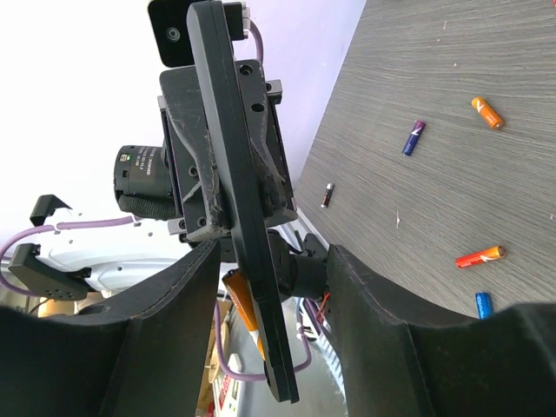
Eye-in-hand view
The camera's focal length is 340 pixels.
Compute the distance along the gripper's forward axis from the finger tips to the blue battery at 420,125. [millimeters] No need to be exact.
252 mm

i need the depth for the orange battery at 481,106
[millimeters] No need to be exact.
325 mm

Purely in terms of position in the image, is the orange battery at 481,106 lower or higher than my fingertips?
Higher

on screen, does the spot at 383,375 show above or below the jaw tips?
Below

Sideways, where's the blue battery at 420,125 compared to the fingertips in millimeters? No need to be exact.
Right by 168 mm

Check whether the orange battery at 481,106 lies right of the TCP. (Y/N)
Y

